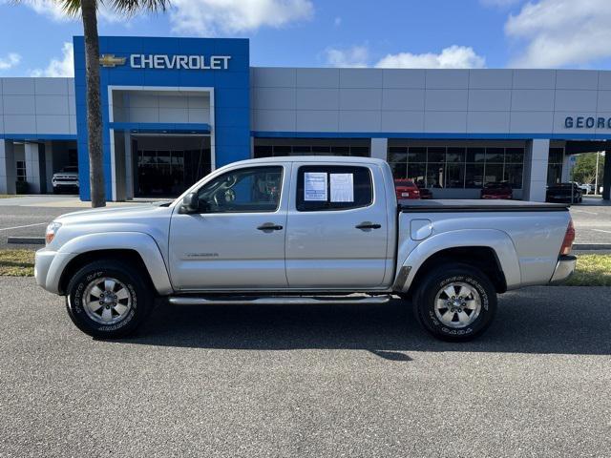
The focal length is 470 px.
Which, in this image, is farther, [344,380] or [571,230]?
[571,230]

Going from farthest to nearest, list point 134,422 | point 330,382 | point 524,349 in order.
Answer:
point 524,349
point 330,382
point 134,422

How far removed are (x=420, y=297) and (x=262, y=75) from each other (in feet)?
80.2

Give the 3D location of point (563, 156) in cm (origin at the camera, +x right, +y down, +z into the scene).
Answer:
(1895, -529, 3434)

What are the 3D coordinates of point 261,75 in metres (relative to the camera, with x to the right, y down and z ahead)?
(-2.57, -8.86, 27.06)

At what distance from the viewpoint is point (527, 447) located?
3045 millimetres

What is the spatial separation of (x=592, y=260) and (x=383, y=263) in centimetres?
618

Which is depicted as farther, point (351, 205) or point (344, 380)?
point (351, 205)

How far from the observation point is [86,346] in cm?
474

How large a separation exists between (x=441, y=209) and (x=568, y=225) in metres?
1.37

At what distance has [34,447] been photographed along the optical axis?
2.98 metres

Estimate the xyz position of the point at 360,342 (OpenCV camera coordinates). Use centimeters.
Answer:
(58, 120, 495)

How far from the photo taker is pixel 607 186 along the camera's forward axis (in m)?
33.7

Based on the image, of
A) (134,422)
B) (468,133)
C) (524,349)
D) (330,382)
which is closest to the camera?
(134,422)

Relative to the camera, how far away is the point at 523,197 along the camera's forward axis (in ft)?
95.9

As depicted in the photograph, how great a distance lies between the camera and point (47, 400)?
361 centimetres

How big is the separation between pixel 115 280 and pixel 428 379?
10.6 ft

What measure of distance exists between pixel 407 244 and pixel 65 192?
34614mm

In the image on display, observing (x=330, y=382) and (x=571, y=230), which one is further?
(x=571, y=230)

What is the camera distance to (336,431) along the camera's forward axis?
3219 mm

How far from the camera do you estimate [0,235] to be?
12.1 m

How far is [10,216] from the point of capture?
1733cm

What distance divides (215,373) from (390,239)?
219cm
